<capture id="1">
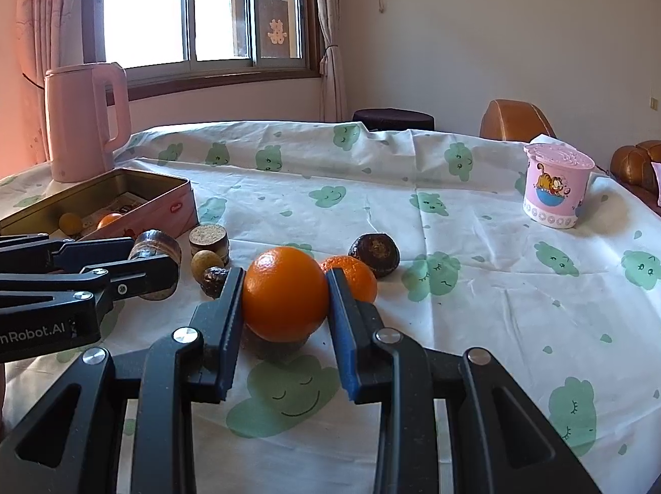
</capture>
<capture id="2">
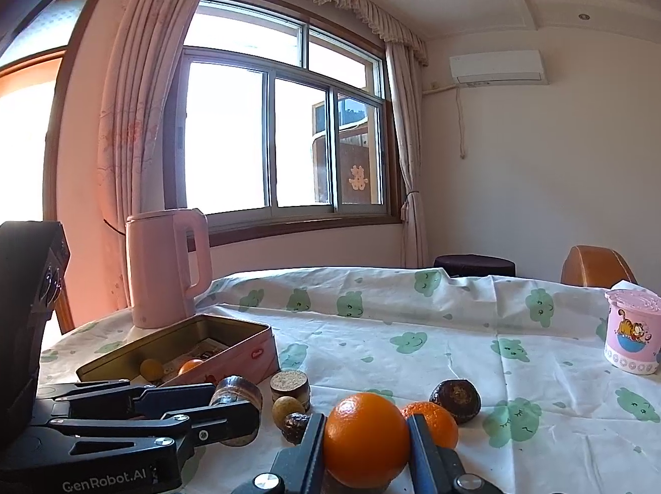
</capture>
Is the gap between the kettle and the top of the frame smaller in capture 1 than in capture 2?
yes
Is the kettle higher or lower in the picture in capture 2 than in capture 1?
lower
